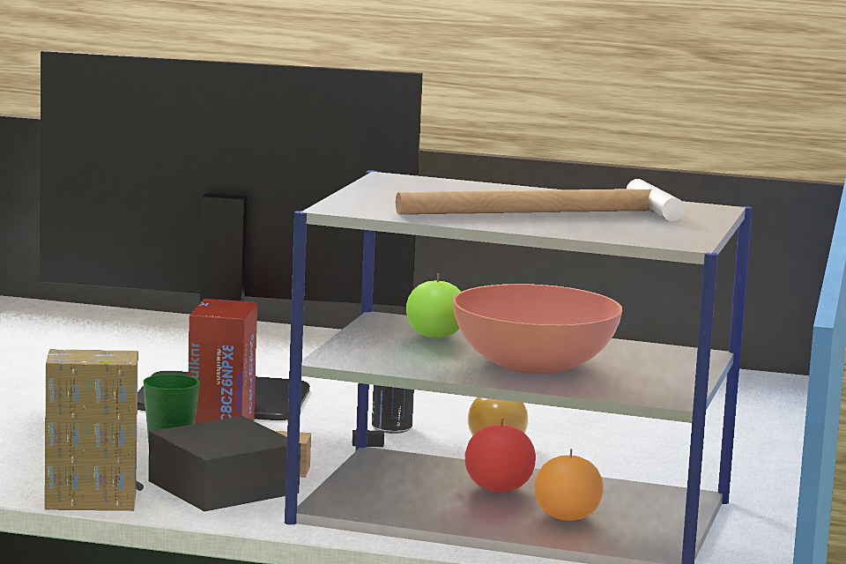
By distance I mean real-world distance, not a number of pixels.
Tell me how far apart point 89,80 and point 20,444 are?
0.49 m

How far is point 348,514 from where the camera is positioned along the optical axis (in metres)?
2.58

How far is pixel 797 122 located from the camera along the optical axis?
4809 millimetres

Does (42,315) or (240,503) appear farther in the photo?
(42,315)

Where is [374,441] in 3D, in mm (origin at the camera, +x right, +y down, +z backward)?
(-61, 202, -2868)

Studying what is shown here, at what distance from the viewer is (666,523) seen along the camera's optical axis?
259.5 centimetres

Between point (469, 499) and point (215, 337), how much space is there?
0.40 meters

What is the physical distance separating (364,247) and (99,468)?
1.423 feet

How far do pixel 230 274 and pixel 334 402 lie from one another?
0.23 metres

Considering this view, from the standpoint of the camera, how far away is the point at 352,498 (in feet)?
8.64

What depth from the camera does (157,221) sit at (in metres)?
3.00

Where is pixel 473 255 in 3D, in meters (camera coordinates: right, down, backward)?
(0.075, -0.040, -3.365)

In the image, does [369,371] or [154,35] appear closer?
[369,371]

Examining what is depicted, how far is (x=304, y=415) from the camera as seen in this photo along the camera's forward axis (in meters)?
2.99

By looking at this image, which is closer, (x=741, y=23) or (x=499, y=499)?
(x=499, y=499)

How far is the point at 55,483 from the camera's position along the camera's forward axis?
257.7 centimetres

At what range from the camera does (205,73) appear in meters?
2.95

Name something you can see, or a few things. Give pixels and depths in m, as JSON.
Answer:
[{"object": "hammer", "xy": [543, 201], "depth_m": 2.536}]
